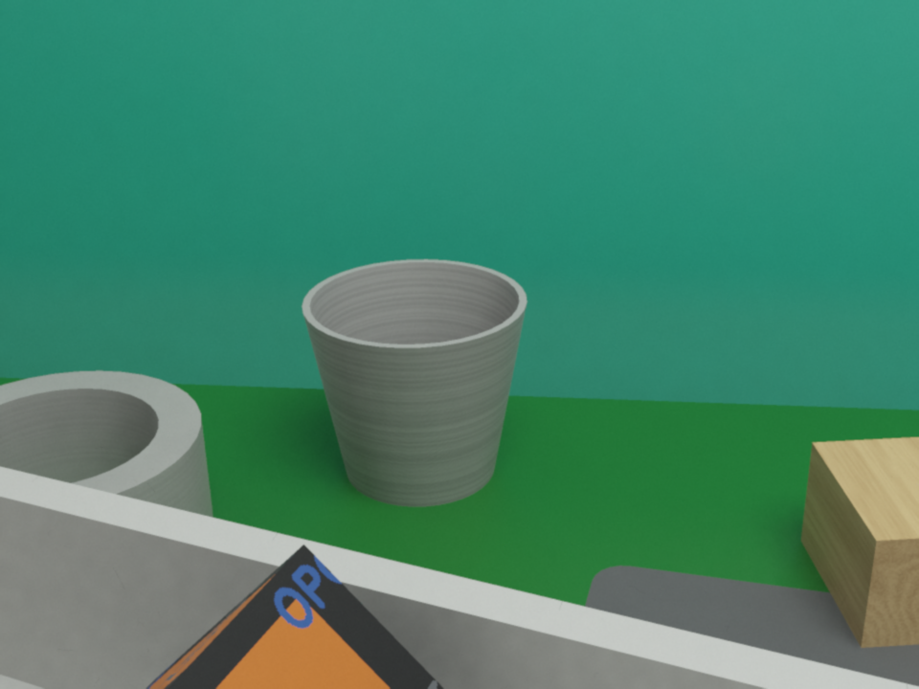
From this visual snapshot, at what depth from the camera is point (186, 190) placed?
2.218 ft

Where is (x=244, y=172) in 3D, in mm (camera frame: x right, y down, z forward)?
(-114, -91, 668)

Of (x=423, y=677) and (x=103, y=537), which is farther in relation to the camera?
(x=103, y=537)

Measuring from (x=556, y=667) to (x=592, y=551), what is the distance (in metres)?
0.162

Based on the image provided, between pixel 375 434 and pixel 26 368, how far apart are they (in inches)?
13.02

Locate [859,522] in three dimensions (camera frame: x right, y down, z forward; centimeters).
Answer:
(13.3, 5.9, 41.8)

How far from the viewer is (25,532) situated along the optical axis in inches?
14.89

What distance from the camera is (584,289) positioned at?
674 mm

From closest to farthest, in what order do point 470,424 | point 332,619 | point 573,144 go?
point 332,619
point 470,424
point 573,144

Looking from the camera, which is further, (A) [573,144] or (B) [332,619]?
(A) [573,144]

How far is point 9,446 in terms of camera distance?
0.497 m

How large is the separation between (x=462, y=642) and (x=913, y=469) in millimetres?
200

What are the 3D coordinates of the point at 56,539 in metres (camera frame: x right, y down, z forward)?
(-0.119, 0.058, 0.374)

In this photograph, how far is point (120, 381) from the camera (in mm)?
506

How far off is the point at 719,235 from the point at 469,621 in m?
0.379

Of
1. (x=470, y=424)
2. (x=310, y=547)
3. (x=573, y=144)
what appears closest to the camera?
(x=310, y=547)

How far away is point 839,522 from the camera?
1.433 feet

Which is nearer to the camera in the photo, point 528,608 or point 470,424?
point 528,608

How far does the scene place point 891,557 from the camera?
0.406 meters

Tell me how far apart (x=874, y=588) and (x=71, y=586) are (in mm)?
255

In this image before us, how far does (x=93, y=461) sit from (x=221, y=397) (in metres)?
0.092

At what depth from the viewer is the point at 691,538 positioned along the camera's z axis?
1.583 ft

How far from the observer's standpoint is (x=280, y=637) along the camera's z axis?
10.84 inches
